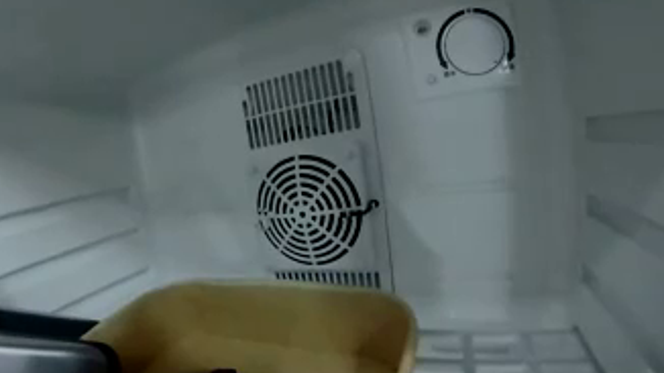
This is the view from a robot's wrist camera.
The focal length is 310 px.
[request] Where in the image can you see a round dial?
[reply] x=473, y=39
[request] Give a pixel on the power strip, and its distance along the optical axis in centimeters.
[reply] I don't see any power strip in this image.
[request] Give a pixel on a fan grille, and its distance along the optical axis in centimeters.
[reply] x=314, y=202, 20.7 centimeters
